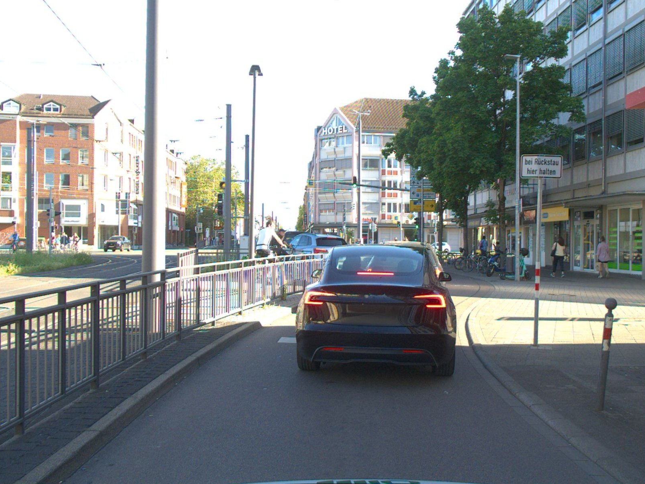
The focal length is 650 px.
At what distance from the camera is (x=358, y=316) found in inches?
270

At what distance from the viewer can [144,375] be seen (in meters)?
6.66

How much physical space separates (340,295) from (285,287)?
7624mm

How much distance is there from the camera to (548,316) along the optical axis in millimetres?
13134

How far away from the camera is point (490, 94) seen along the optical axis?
88.5 feet

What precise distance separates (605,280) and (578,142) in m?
10.0

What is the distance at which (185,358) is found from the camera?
25.0ft

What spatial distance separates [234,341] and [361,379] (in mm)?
2952

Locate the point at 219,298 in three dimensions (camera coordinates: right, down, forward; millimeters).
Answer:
(-1642, 854, 10427)

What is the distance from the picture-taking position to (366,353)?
678 cm

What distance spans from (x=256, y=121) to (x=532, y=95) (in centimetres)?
1997

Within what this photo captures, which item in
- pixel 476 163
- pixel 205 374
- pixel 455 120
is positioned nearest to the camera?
pixel 205 374

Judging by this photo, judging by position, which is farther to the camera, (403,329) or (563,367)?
(563,367)

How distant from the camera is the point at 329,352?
688 centimetres

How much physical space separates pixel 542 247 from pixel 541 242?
10.6 inches

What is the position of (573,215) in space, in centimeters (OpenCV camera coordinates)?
(1268, -130, 3260)

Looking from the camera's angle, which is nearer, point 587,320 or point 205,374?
point 205,374

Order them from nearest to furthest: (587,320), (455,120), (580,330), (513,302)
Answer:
(580,330)
(587,320)
(513,302)
(455,120)

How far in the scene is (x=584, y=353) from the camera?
8745 millimetres

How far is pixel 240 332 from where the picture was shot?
9.85 metres

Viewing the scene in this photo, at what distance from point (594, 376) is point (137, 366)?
16.5 feet

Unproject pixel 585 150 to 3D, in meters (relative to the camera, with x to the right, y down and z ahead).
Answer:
(12.70, -4.19, 31.11)

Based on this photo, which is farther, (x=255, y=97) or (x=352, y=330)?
(x=255, y=97)
